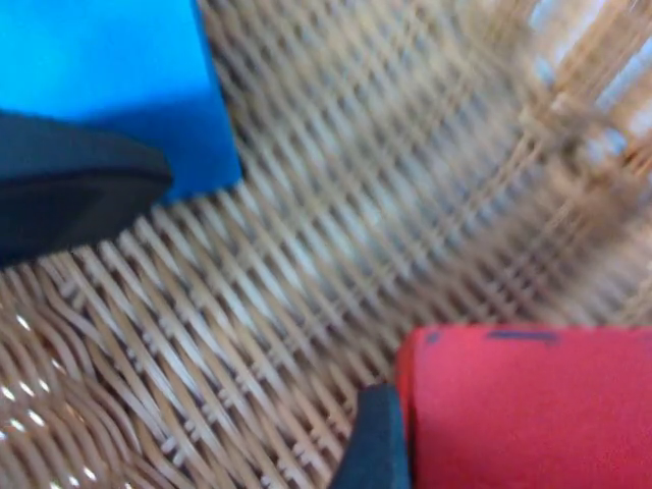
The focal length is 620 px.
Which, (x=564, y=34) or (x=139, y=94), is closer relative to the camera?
(x=139, y=94)

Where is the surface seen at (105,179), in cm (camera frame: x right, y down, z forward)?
(-3.0, -1.1, 8.7)

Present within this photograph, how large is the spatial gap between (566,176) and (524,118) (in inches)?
0.76

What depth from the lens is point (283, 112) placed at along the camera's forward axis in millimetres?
172

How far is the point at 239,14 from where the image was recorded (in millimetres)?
177

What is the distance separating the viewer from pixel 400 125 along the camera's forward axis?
171mm

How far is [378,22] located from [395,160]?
40 millimetres

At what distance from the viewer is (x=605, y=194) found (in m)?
0.16

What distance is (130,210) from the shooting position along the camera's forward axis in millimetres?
105

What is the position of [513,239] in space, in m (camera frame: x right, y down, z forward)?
(0.050, -0.006, 0.164)

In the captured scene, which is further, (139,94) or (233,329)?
(233,329)

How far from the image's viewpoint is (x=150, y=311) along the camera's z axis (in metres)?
0.16

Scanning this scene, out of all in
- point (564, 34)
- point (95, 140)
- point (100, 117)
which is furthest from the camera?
point (564, 34)

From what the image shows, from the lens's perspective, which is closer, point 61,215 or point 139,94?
point 61,215

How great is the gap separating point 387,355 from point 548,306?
0.04 metres

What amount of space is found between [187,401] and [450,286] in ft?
0.24

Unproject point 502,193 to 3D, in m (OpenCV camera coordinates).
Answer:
(0.048, -0.019, 0.167)

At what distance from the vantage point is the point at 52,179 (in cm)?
7.7

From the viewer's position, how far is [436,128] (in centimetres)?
17.0

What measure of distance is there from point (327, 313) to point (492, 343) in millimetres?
60

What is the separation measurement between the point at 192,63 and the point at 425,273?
0.261ft

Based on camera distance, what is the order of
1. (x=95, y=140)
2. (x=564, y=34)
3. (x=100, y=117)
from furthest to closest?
(x=564, y=34)
(x=100, y=117)
(x=95, y=140)

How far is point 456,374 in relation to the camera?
4.28 inches
